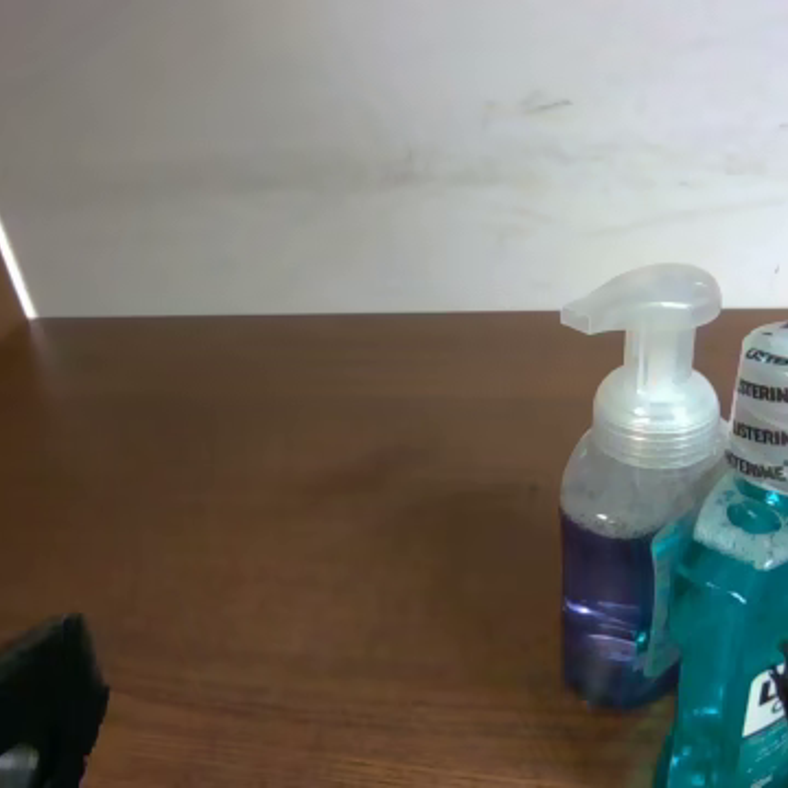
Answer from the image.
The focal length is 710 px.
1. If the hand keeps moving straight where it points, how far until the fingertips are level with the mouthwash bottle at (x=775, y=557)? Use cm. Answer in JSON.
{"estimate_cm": 5.8}
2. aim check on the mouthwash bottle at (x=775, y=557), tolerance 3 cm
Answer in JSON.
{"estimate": false}
